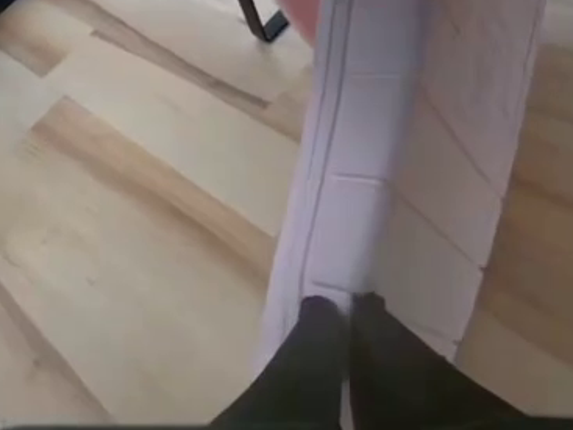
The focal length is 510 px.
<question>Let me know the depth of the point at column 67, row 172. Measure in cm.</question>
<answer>Roughly 26.2 cm.</answer>
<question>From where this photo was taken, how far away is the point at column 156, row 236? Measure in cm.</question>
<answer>Roughly 22.6 cm.</answer>
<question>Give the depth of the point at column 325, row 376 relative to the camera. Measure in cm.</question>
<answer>Roughly 7.0 cm.</answer>
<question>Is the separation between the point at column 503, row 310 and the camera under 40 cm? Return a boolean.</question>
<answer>True</answer>
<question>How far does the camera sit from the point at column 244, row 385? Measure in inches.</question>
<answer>Roughly 7.1 in.</answer>
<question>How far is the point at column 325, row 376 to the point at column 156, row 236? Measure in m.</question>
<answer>Roughly 0.169 m.</answer>
